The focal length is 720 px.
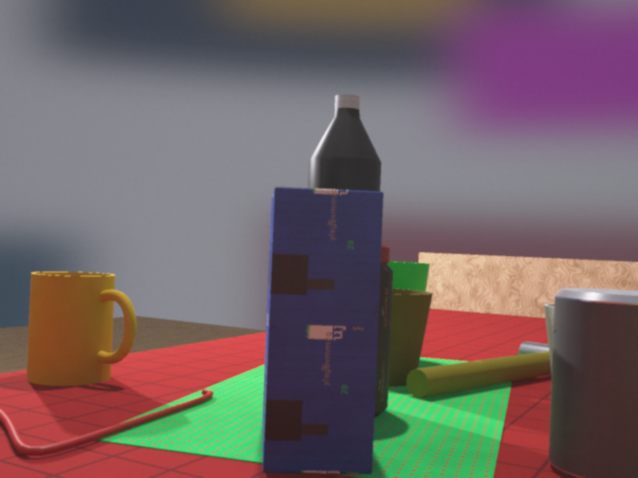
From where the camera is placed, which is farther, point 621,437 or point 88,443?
point 88,443

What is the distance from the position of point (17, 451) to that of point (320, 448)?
183 mm

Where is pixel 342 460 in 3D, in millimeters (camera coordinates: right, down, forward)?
(13, 127, 409)

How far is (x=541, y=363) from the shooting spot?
0.742 meters

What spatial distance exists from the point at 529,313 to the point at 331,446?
1164 mm

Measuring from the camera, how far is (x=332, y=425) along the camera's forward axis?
1.342 feet

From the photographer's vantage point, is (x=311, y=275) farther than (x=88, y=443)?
No

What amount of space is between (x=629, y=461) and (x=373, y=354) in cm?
15.3

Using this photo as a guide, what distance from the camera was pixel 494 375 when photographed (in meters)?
0.683

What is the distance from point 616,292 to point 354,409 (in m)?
0.169

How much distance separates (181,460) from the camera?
0.425 metres

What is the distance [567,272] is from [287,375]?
3.843 ft

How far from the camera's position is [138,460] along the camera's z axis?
42.3 cm

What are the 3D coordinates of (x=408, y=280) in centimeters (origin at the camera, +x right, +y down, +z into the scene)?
(9.7, 4.5, 77.9)

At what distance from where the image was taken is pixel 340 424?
0.409m

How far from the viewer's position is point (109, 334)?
0.653 m

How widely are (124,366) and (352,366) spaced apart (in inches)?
15.15

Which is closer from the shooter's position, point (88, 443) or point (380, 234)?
point (380, 234)

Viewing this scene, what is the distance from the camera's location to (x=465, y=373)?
2.143 ft

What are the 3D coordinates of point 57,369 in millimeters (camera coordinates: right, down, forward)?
(-226, 113, 621)

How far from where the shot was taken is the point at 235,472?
40.9 centimetres
